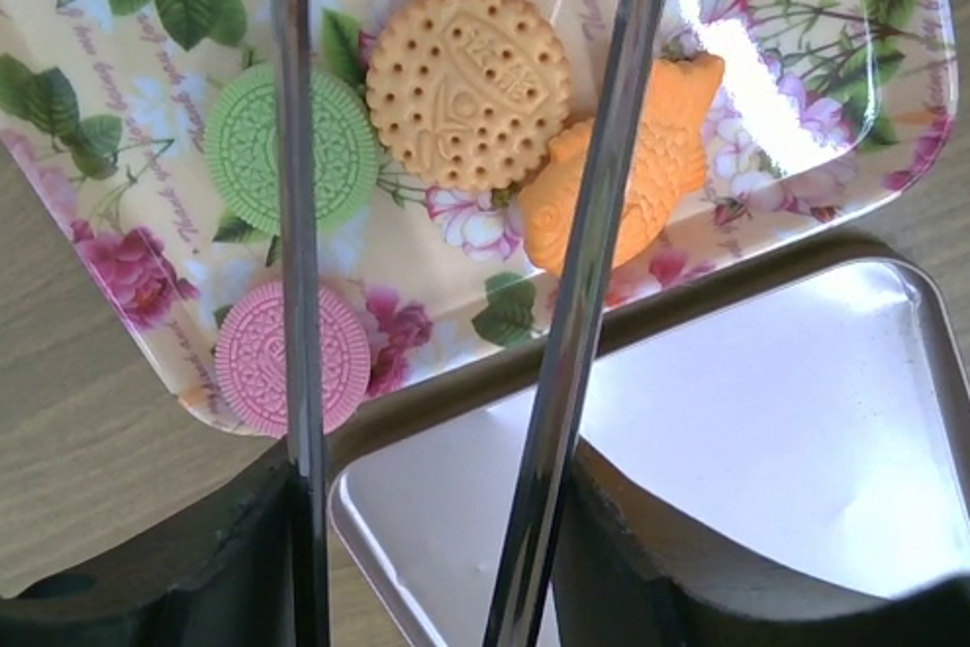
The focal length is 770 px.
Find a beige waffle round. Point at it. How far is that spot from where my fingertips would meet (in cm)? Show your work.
Where the fingertips would meet: pixel (430, 442), depth ≈ 14.9 cm
Beige waffle round: pixel (469, 81), depth ≈ 17.8 cm
Ahead = object depth - fingertip depth = 17.8 - 14.9 = 2.9 cm
Right of the fingertips ≈ 0.9 cm
Down from the fingertips ≈ -8.0 cm
Straight-line distance = √(ahead² + right² + down²) = √(2.9² + 0.9² + (-8.0)²) = 8.6 cm
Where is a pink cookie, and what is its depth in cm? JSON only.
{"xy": [247, 349], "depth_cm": 21.3}
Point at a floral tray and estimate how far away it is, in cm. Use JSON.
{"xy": [95, 2], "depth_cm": 18.6}
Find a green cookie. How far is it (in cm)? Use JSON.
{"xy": [243, 148], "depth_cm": 19.1}
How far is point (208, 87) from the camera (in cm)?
19.3
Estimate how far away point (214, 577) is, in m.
0.08
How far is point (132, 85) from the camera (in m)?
0.19
